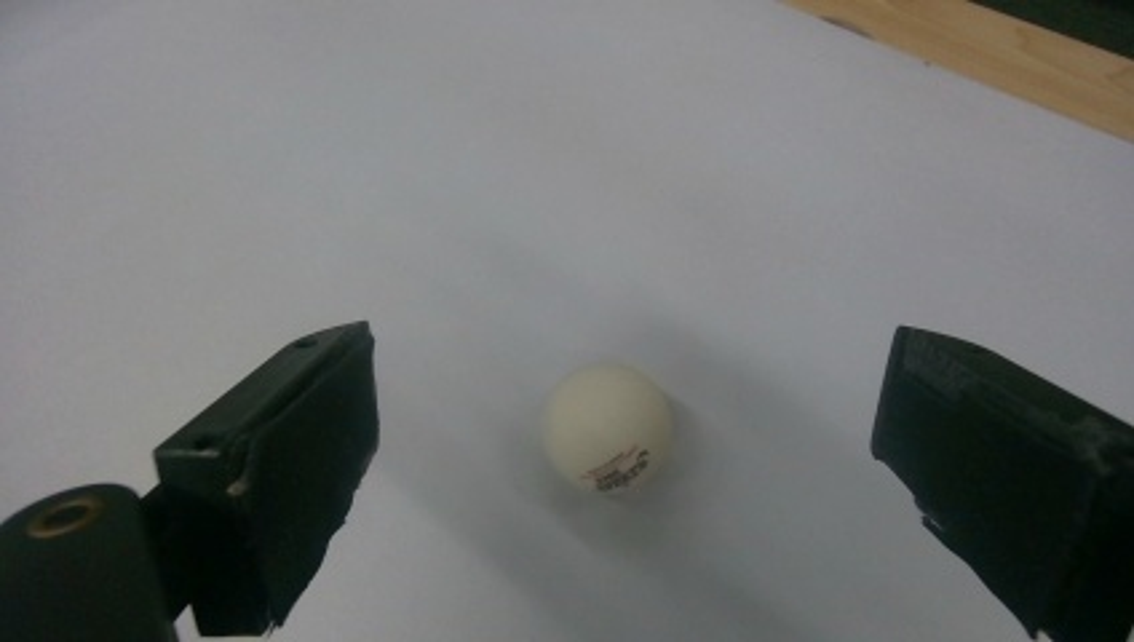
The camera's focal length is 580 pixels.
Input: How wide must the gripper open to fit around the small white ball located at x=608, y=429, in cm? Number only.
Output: 3.8
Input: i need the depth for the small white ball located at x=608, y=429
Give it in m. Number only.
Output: 0.165
